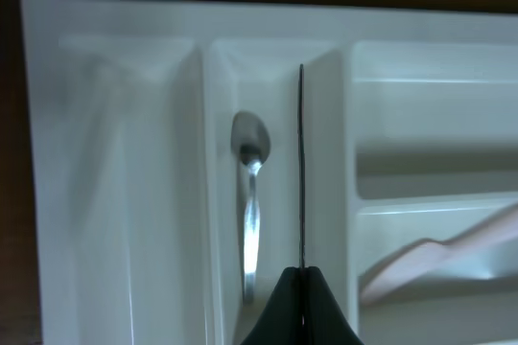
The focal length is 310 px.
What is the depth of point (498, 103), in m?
0.256
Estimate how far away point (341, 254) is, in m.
0.198
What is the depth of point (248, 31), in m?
0.181
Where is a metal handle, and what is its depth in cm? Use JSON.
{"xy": [251, 210], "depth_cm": 22.4}
